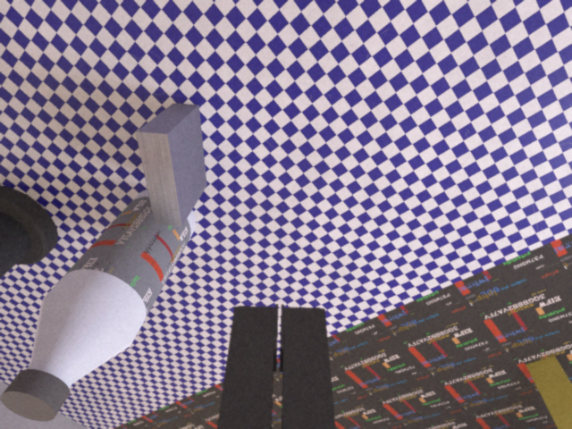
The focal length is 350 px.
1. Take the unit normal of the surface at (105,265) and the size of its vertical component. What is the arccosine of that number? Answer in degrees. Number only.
90
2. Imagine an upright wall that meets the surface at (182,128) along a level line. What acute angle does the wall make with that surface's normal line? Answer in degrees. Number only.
90
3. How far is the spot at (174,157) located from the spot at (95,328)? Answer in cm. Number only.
12.0
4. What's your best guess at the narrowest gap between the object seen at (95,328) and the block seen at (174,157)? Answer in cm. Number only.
1.5
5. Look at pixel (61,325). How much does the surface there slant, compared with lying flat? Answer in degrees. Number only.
63
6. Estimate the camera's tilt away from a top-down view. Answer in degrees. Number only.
34
